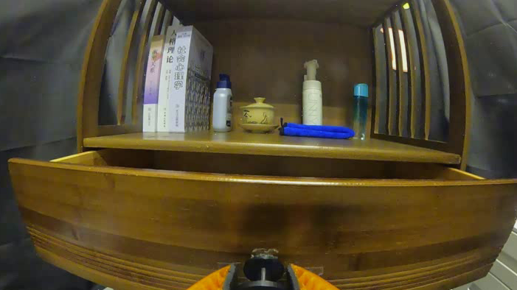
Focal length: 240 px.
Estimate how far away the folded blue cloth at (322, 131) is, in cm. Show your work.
Physical size ≈ 14.1 cm
Endpoints: (281, 129), (355, 133)
Size in pixels = √((355 − 281)² + (133 − 129)²) = 74 px
Distance = focal length × physical size / size in pixels = 240 × 14.1 / 74 = 45.7 cm
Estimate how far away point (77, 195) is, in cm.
15.4
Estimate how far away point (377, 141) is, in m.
0.45
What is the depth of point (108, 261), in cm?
16.3
